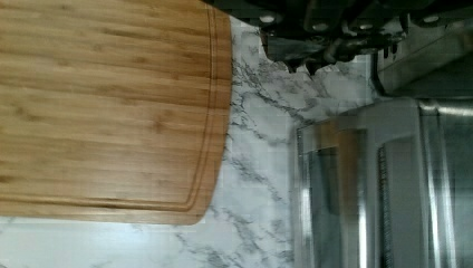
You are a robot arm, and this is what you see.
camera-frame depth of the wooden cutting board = 38.1 centimetres
